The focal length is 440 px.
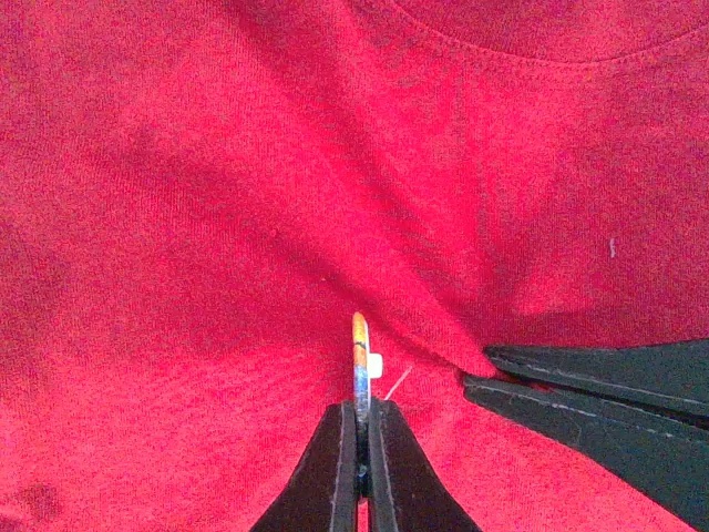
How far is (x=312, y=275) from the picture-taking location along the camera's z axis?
0.409 feet

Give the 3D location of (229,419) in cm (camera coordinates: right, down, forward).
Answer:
(-3.7, 4.3, 12.5)

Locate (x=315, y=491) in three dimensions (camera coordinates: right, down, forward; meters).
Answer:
(-0.006, 0.030, 0.058)

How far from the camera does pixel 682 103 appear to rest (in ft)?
0.41

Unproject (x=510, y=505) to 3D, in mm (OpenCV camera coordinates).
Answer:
(46, 72, 130)

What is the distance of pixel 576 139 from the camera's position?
12.5 cm

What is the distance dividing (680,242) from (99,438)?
18.1 cm

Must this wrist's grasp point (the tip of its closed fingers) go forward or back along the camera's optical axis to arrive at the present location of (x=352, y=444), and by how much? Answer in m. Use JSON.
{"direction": "back", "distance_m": 0.024}

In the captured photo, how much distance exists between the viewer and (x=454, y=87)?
0.403 feet

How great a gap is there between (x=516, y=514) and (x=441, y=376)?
0.162 ft

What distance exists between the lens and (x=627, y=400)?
0.09 m

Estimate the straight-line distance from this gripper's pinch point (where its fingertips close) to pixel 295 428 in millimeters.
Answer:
38

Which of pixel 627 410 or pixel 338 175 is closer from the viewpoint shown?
pixel 627 410

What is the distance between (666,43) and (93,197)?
17.0cm

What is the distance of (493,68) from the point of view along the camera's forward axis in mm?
123

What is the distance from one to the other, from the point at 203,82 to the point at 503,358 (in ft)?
0.37

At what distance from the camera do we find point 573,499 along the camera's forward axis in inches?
5.16

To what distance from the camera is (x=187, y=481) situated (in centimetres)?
12.6

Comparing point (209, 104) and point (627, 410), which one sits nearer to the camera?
point (627, 410)

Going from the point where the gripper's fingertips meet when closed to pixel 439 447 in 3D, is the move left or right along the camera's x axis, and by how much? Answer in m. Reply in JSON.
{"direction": "right", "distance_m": 0.023}

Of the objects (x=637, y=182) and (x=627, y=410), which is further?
(x=637, y=182)

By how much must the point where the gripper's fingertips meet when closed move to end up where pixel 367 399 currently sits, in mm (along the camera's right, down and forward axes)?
(1, -9, -9)

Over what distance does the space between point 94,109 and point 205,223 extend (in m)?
0.04

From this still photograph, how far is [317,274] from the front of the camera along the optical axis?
0.410 feet

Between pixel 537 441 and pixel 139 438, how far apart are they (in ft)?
0.39
